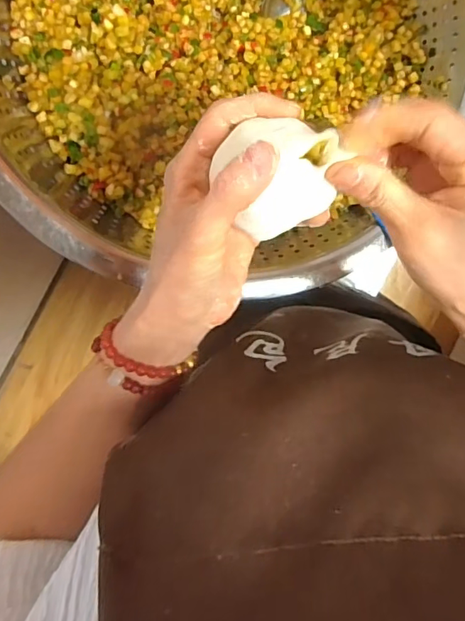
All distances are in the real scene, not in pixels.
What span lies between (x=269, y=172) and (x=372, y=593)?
6.12 inches

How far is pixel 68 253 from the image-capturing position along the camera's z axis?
0.36 metres

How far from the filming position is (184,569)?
0.21m

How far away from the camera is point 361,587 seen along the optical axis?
7.69 inches

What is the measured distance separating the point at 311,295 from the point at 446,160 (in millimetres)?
256

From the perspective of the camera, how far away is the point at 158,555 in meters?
0.21

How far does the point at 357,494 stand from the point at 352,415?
0.03 metres

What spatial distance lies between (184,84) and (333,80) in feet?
0.49

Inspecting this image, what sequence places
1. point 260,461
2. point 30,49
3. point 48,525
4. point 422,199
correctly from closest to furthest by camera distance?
1. point 422,199
2. point 260,461
3. point 48,525
4. point 30,49

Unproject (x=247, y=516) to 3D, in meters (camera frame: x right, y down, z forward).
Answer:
(0.007, 0.077, 0.219)

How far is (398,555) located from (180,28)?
0.42m

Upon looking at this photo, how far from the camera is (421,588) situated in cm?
19.2

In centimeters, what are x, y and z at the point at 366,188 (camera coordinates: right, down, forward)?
(6.0, -5.5, 20.6)

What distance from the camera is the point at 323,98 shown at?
17.98 inches

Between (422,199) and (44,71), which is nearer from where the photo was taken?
(422,199)

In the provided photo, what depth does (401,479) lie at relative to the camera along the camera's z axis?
221 millimetres

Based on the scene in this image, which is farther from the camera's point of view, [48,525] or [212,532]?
[48,525]

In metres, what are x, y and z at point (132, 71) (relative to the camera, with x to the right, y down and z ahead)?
(-0.087, -0.211, 0.402)

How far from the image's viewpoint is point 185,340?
26.7 cm

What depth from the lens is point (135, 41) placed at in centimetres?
38.5

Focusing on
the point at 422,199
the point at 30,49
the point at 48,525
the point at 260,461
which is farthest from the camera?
the point at 30,49

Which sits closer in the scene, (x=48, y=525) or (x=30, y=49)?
(x=48, y=525)

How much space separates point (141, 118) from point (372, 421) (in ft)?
1.03
